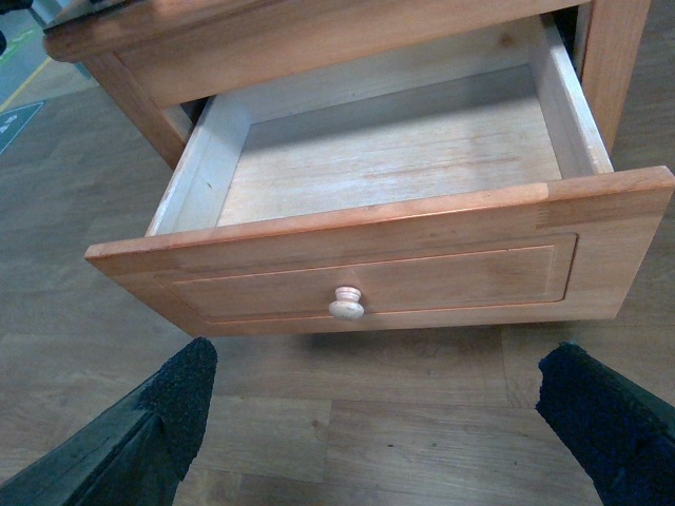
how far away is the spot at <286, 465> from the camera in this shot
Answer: ~588 mm
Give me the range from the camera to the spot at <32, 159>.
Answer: ~1492 mm
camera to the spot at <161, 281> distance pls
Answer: ~329 mm
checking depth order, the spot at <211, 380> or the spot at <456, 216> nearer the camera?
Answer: the spot at <211, 380>
